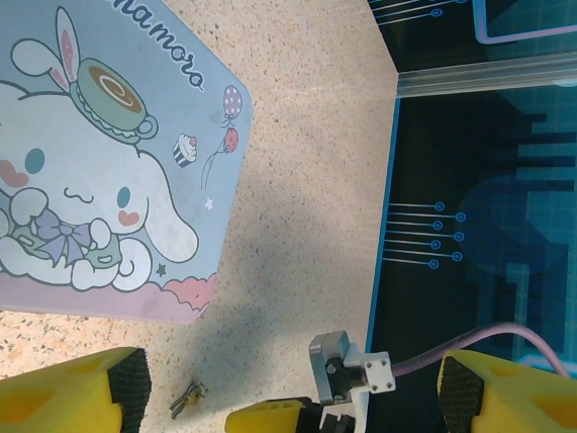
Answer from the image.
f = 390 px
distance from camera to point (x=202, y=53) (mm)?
185
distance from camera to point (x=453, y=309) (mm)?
699
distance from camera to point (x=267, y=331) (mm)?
396
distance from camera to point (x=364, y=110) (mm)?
618
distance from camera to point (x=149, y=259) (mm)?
164
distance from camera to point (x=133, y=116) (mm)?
154
